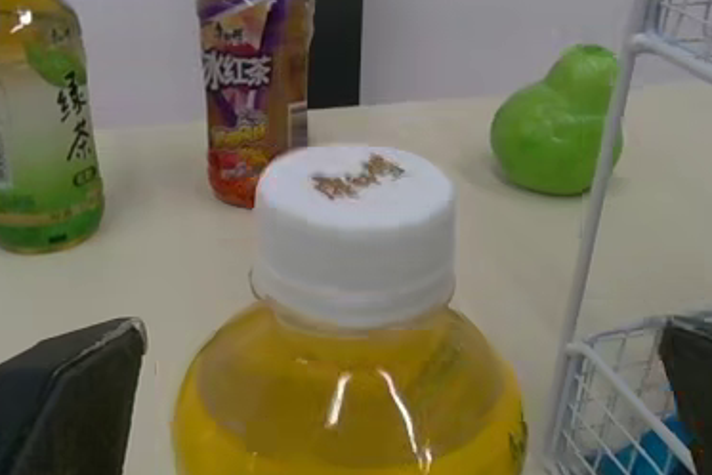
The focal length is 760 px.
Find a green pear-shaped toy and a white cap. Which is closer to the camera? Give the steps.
Green pear-shaped toy: at (548, 126), depth ≈ 42.7 cm
White cap: at (357, 220), depth ≈ 9.9 cm
Depths: 9.9 < 42.7
Closer to the camera: white cap
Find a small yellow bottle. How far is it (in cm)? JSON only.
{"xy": [348, 426], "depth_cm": 11.0}
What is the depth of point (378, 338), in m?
0.109
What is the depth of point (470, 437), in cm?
11.4
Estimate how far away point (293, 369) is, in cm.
11.3
